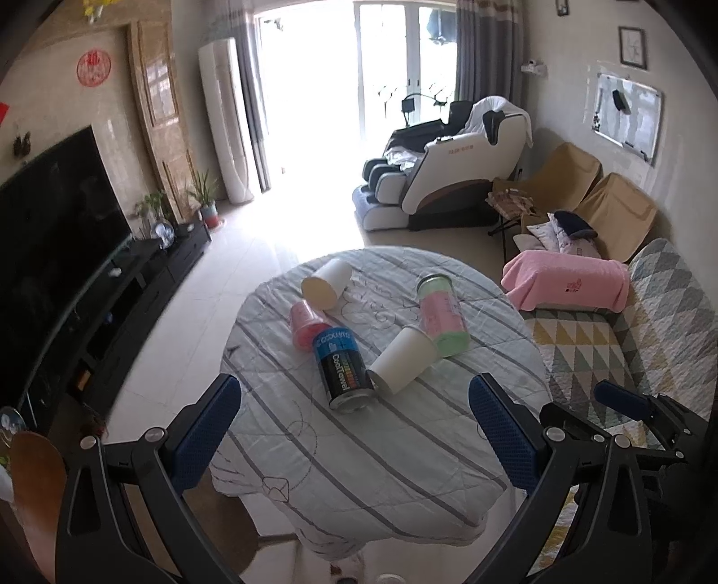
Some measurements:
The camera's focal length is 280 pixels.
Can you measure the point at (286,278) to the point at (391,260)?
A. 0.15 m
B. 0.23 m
B. 0.23 m

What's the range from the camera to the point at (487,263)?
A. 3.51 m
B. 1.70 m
B. 1.70 m

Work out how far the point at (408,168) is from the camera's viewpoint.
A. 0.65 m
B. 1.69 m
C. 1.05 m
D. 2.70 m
B. 1.69 m

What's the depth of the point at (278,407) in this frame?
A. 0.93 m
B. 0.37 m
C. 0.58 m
B. 0.37 m

